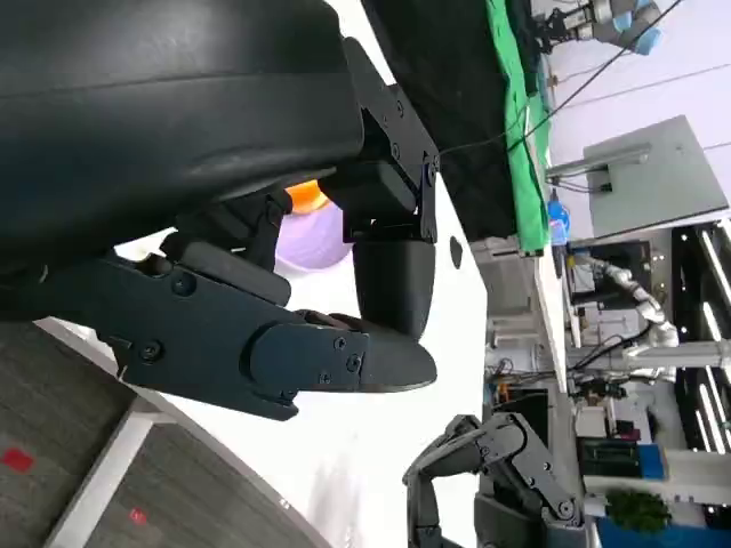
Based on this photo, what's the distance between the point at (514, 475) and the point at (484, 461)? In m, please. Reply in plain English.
The vector from the point at (514, 475) to the point at (484, 461) has a length of 0.018 m.
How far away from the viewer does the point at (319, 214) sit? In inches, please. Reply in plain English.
Along the camera's viewing axis, the point at (319, 214) is 14.3 in out.
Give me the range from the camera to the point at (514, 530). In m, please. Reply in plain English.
In this image, the depth of the point at (514, 530) is roughly 0.222 m.
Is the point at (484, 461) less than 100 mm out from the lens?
no
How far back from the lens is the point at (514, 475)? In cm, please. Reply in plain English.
The camera sees the point at (514, 475) at a depth of 21.4 cm.
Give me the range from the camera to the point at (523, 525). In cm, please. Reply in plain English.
The point at (523, 525) lies at roughly 22.0 cm from the camera.
